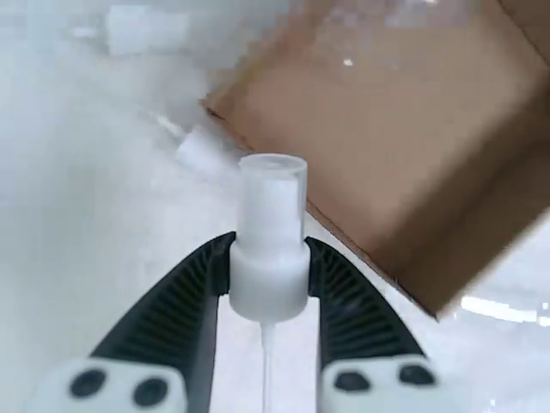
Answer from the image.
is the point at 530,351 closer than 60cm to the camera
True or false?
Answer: True
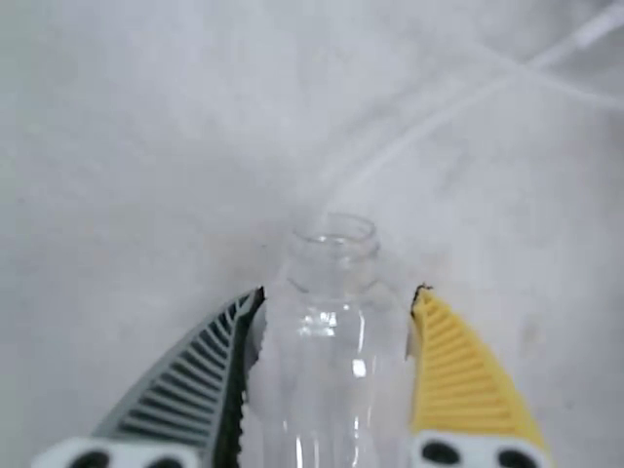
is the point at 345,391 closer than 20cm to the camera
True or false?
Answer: True
